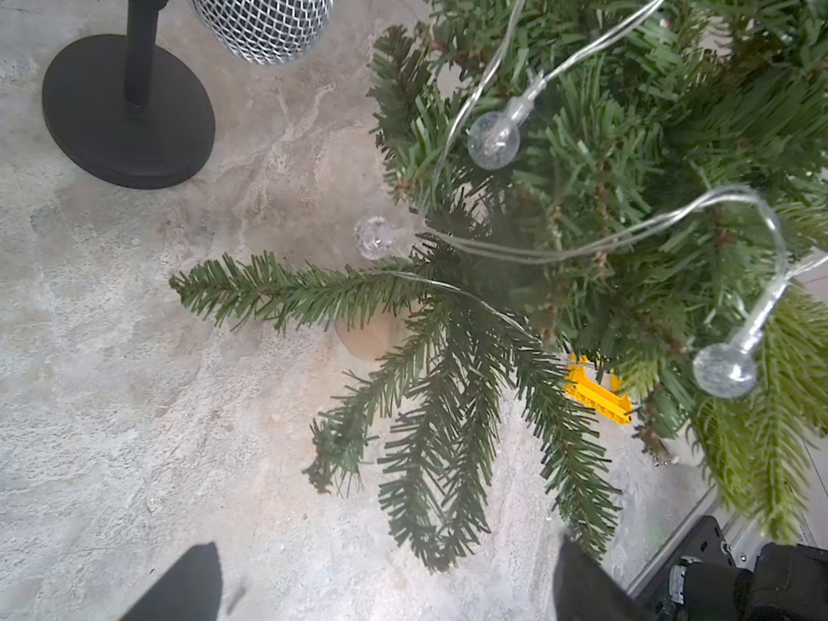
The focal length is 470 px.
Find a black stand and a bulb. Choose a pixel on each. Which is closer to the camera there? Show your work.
Black stand: pixel (126, 103), depth ≈ 33.7 cm
Bulb: pixel (722, 365), depth ≈ 15.1 cm
Compare the depths: 15.1 < 33.7
Closer: bulb
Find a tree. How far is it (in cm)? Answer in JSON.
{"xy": [796, 71], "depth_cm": 14.4}
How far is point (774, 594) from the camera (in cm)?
41.6
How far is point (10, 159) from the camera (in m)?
0.305
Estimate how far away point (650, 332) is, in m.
0.161
